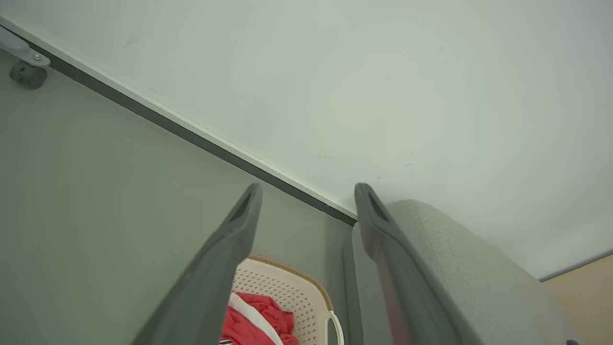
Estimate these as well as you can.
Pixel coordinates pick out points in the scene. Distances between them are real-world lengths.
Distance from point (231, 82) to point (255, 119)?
0.108 m
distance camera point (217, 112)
0.614 m
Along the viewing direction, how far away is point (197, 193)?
0.596 m
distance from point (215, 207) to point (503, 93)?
0.803 m
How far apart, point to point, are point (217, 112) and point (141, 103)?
0.196 m
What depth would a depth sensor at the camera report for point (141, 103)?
0.585 m
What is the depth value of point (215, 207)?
0.606 m
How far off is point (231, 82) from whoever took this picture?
0.564 m
